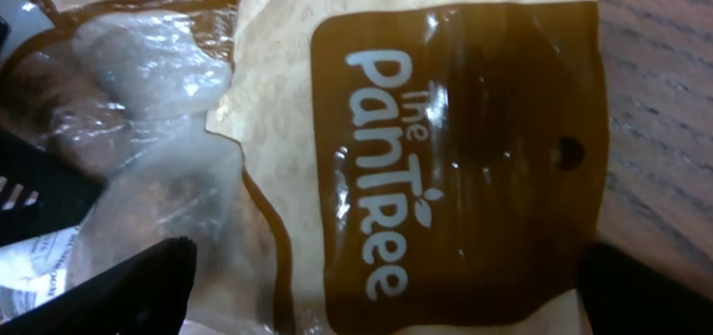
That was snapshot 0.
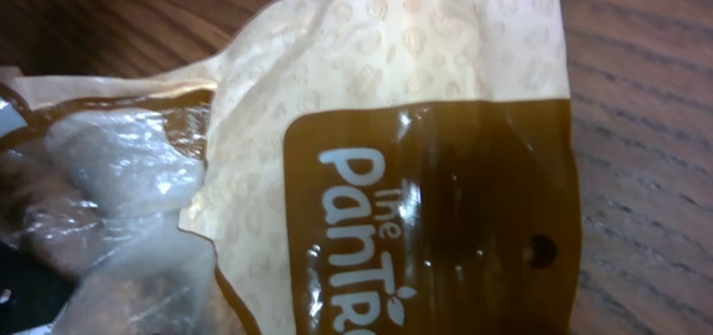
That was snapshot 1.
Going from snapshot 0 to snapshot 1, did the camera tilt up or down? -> Up.
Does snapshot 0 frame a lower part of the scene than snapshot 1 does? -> Yes.
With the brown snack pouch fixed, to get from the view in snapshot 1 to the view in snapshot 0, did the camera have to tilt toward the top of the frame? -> No.
